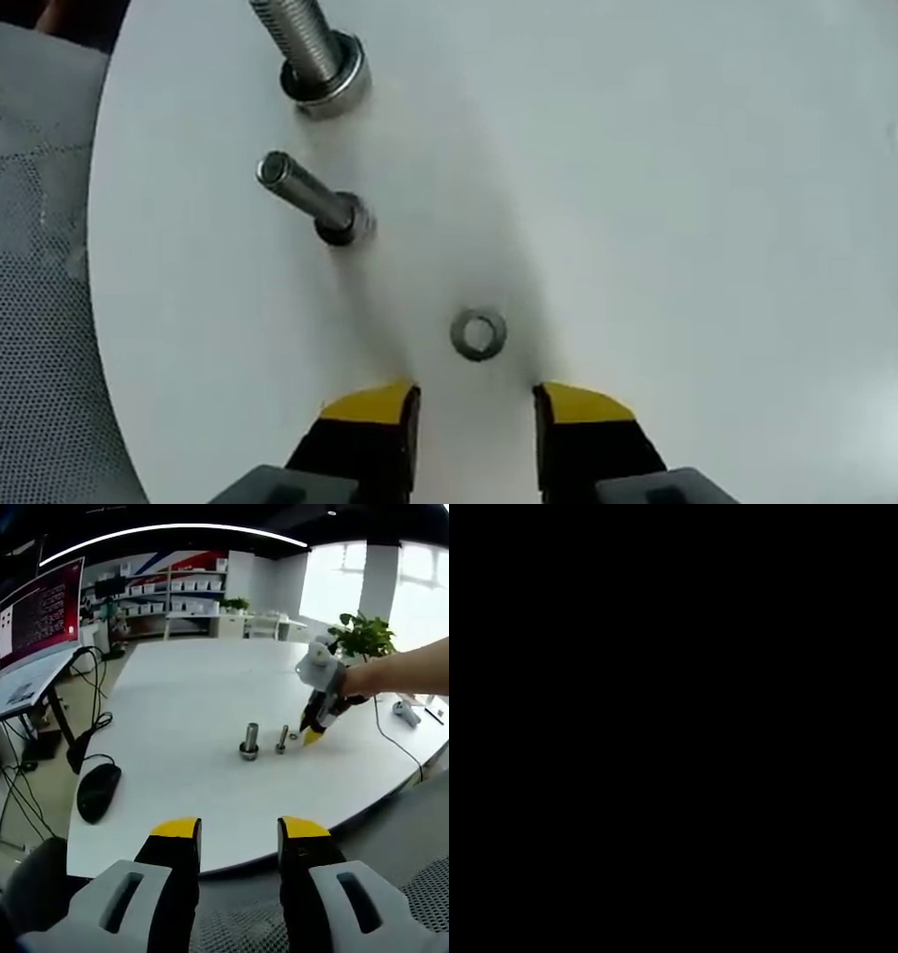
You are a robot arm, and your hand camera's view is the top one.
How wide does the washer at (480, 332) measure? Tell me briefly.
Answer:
Maybe 0.8 inches.
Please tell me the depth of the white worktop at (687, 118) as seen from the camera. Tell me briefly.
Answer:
Its depth is about 5.8 inches.
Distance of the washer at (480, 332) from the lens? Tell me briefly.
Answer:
I'd say 5.1 inches.
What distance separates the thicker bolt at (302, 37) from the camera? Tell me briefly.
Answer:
Estimated at 4.1 inches.
